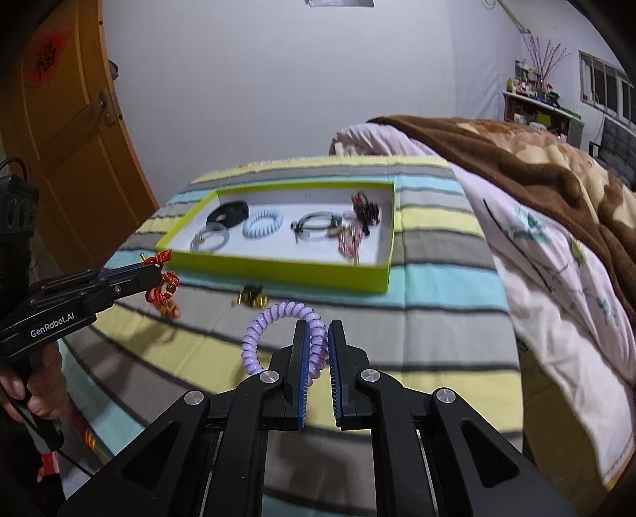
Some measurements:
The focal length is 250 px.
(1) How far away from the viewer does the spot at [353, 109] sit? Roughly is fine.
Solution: 121 cm
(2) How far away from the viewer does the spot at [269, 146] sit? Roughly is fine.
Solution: 123 cm
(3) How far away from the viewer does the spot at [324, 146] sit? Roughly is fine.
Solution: 131 cm
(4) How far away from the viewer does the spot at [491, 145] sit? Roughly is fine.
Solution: 46 cm
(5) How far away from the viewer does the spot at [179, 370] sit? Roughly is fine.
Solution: 17 cm
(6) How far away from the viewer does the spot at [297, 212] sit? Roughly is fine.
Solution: 32 cm
